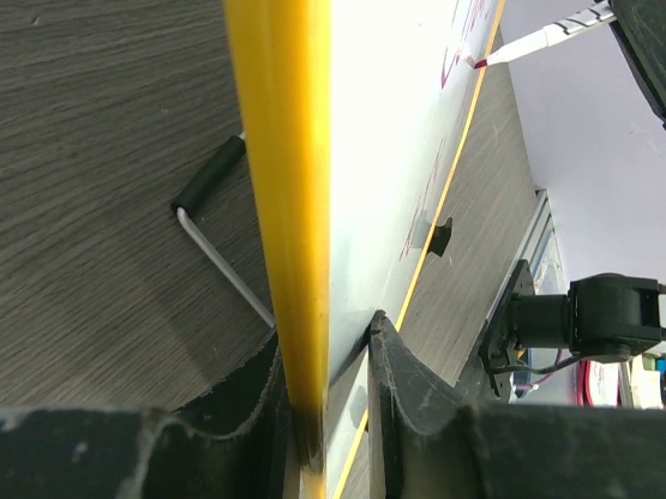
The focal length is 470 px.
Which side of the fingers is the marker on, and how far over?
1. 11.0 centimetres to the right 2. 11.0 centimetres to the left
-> 1
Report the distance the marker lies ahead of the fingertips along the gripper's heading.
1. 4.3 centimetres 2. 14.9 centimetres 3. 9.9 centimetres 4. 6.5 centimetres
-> 2
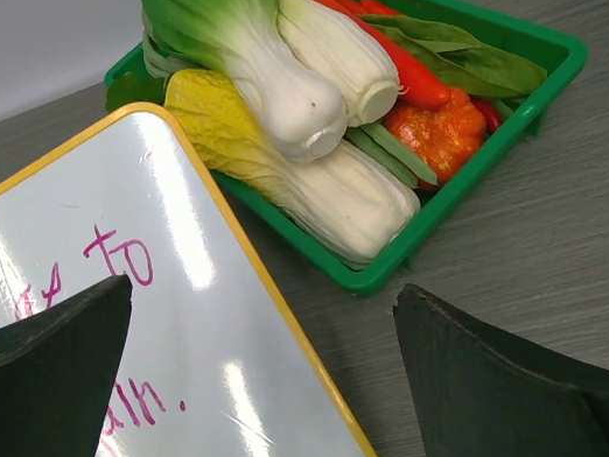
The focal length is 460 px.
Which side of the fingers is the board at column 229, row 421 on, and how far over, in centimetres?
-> 2.0 centimetres to the left.
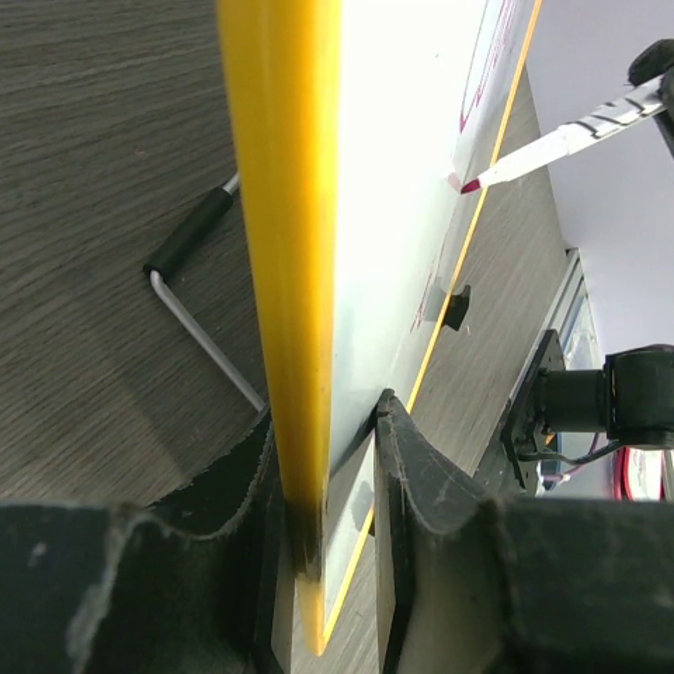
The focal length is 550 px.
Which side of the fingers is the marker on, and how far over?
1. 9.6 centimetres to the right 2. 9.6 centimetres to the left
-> 1
